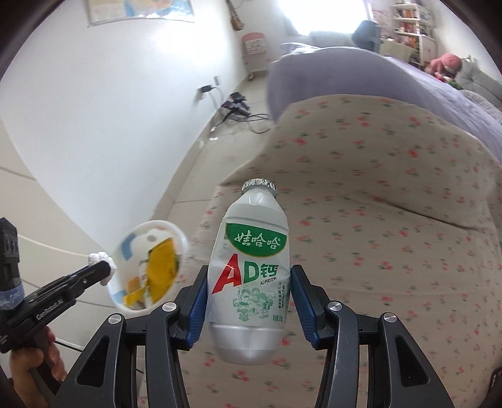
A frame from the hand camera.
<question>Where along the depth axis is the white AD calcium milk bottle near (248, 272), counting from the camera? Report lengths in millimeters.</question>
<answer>Depth: 98 millimeters.</answer>
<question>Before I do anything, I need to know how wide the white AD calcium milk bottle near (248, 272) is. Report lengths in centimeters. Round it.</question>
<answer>I'd put it at 5 centimeters.</answer>
